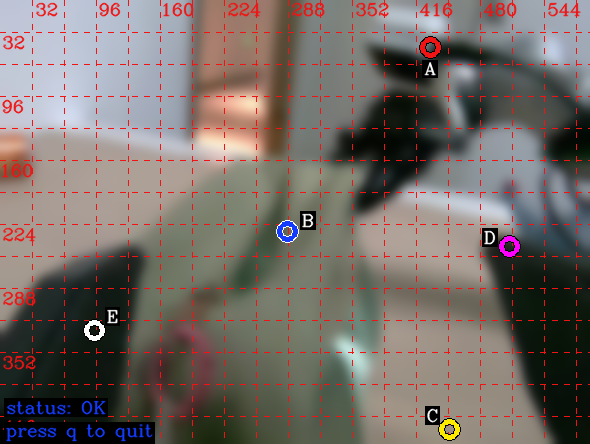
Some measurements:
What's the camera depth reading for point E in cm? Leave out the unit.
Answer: 7.5
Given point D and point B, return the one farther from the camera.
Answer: point B
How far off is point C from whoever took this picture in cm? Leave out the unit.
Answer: 31.7
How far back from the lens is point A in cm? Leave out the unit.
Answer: 31.3
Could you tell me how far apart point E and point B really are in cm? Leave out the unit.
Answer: 15.5
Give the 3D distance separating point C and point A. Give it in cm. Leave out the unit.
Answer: 24.3
